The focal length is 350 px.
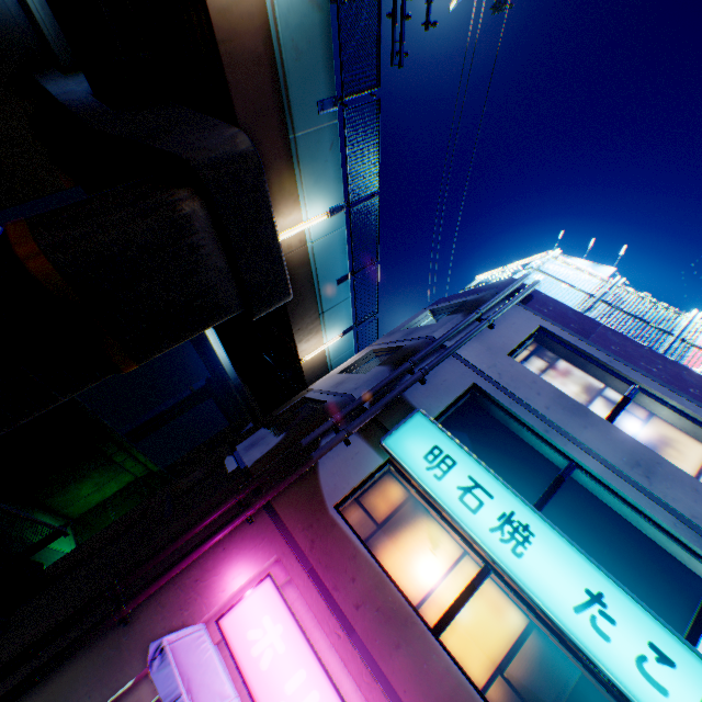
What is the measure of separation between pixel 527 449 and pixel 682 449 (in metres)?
3.55

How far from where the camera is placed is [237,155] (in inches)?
270

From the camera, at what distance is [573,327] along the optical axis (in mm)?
10078

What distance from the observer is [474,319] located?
1044cm

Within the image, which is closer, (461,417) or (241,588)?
(241,588)

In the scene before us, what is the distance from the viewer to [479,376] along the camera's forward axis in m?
9.12

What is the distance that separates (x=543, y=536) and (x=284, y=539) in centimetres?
494

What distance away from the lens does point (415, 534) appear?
7398 mm

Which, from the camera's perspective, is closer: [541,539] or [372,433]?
[541,539]

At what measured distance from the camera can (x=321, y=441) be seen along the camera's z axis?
8188mm

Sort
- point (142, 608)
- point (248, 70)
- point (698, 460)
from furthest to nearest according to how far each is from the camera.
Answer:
point (698, 460) > point (248, 70) > point (142, 608)

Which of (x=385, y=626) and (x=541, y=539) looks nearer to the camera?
(x=385, y=626)

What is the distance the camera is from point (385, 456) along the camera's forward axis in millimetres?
7871

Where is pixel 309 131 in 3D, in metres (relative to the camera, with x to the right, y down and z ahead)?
(-0.96, -5.16, 8.23)

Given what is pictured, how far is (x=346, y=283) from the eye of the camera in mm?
12258

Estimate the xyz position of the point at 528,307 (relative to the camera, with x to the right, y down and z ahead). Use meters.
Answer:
(5.37, -1.31, 10.64)

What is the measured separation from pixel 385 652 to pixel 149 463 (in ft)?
85.8

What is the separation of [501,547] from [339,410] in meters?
4.36

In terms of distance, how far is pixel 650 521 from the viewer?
686 cm

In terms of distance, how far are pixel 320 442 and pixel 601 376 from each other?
7.73m

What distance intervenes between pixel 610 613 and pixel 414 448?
416cm

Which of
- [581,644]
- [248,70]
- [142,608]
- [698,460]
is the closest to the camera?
[581,644]

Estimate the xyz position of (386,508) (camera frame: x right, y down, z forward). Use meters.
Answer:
(0.79, 3.48, 7.77)
